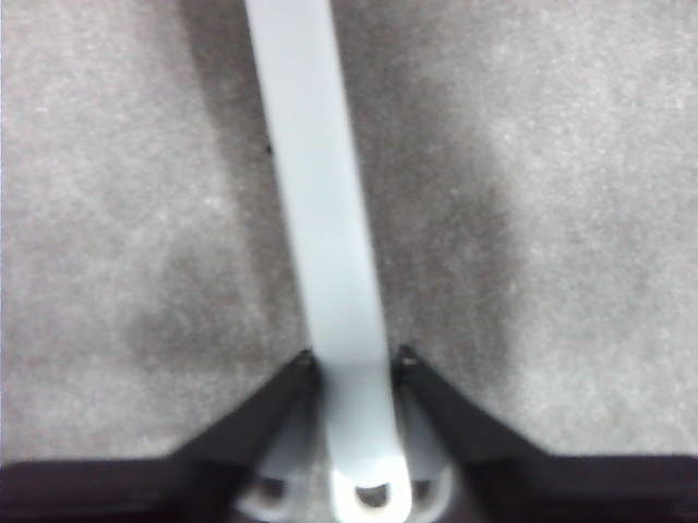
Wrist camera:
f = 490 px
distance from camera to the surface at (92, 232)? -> Approximately 5.3 in.
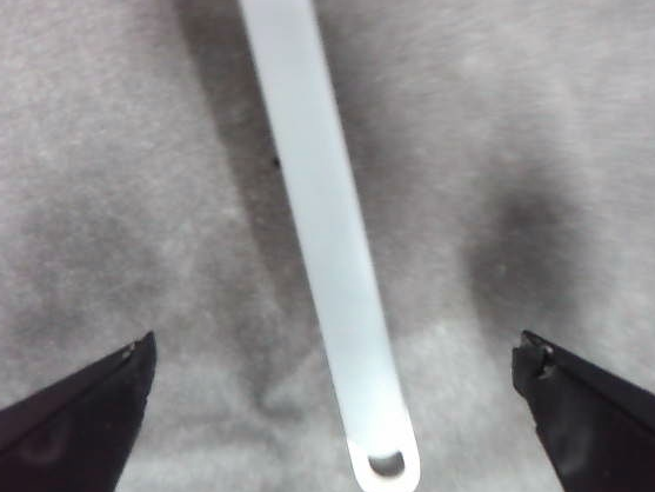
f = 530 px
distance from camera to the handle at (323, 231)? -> Approximately 5.8 in.
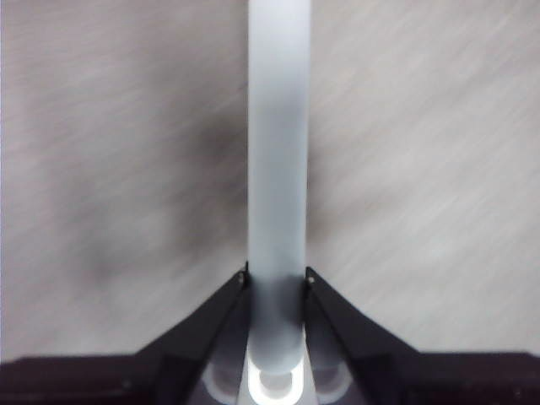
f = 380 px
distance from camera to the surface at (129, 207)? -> Approximately 9.0 in.
